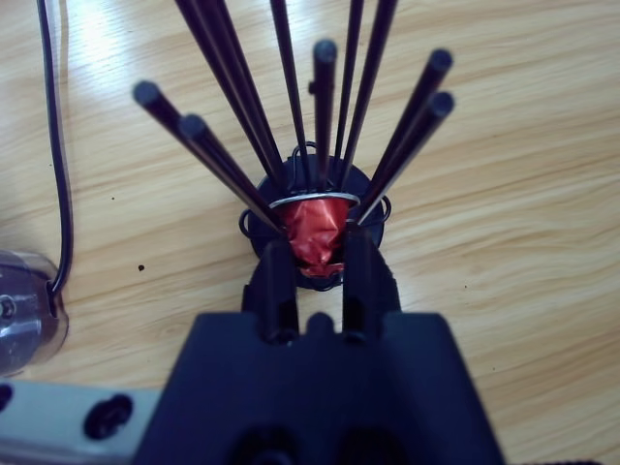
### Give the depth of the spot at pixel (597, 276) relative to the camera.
Around 23.5 centimeters

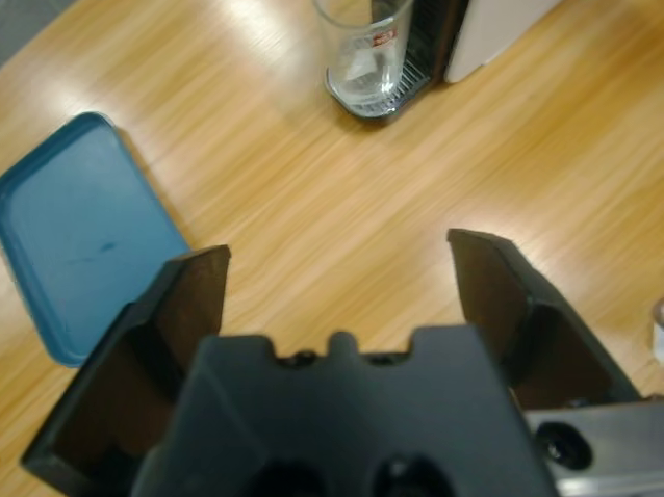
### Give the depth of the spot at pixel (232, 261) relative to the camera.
Around 30.7 centimeters

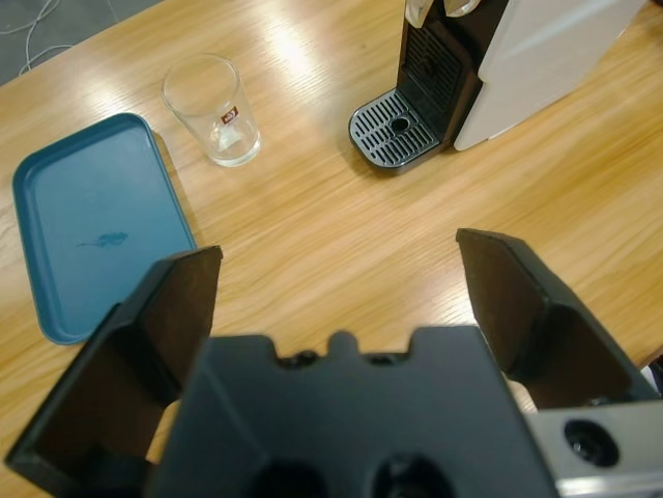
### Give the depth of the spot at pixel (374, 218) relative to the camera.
Around 33.1 centimeters

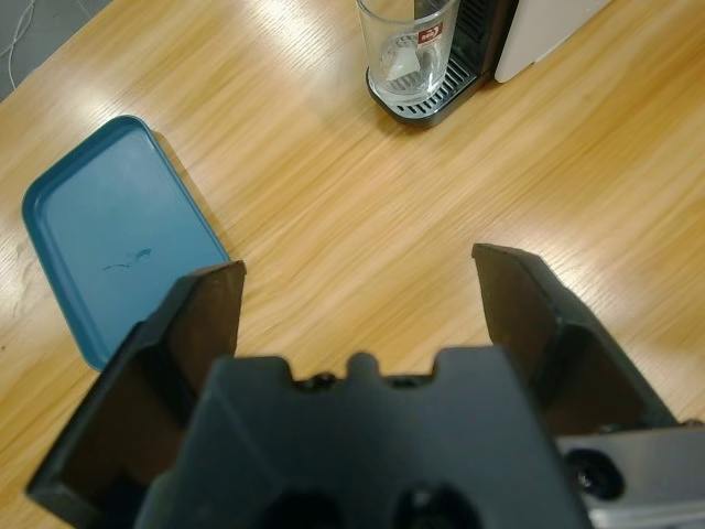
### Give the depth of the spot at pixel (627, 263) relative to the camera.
Around 27.1 centimeters

